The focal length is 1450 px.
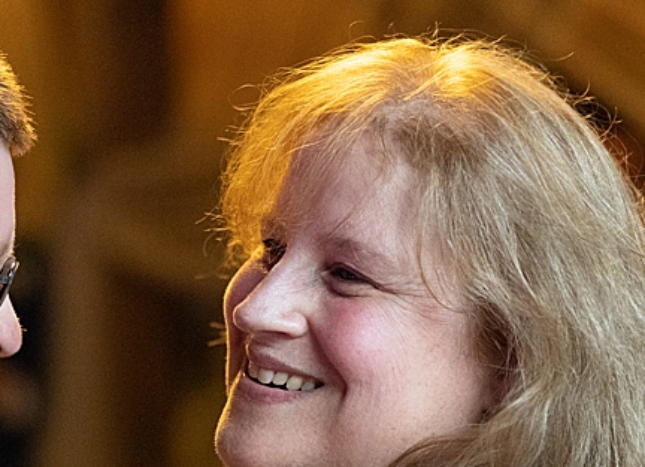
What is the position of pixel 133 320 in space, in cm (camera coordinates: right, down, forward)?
(-62, 29, 474)

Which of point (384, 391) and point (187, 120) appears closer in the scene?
point (384, 391)

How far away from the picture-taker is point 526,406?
1.62 metres

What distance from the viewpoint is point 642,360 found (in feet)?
5.66

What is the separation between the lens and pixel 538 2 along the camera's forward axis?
161 inches

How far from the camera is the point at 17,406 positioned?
15.3ft

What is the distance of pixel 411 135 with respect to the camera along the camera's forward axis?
5.57 ft

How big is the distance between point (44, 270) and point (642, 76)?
1.99 meters

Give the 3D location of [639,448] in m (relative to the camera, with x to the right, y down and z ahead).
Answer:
(0.36, 0.25, 1.68)

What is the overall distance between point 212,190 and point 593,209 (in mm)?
2978

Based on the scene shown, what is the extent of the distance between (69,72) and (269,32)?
0.67 m

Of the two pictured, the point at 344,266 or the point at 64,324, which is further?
the point at 64,324

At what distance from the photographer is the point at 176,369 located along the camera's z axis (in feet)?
15.6

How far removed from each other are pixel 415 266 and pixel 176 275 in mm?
3067

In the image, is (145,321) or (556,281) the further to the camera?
(145,321)

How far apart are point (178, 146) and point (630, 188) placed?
2.90 meters

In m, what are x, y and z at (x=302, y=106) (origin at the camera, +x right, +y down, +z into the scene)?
(-0.03, -0.16, 1.82)

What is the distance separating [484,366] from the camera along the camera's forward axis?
1698 mm

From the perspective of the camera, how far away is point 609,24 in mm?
4100

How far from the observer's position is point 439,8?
4177 mm

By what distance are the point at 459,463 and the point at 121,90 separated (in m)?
3.26
